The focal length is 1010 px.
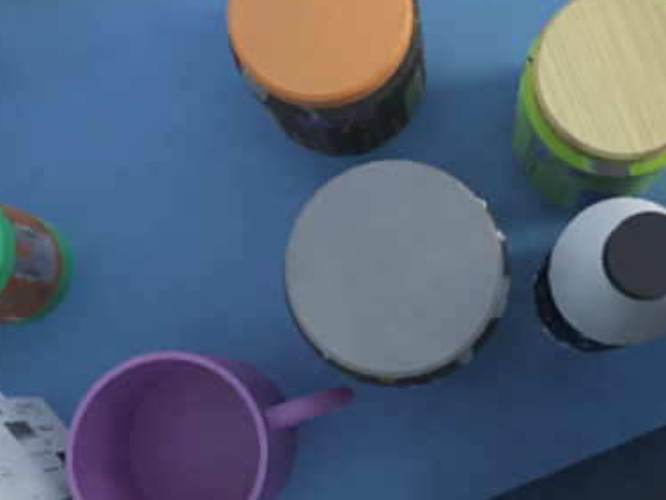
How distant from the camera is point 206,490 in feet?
1.66

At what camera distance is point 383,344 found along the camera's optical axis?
1.224ft

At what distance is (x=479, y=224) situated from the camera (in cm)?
37.5

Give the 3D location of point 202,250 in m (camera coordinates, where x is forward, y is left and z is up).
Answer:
(0.526, 0.066, 0.000)

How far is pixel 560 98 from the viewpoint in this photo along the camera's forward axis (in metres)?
0.40

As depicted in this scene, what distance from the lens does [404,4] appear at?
427 mm

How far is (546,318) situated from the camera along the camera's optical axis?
0.46 metres

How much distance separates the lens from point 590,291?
370 mm

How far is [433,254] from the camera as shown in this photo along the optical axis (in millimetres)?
375

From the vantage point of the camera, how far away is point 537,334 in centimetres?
50.0
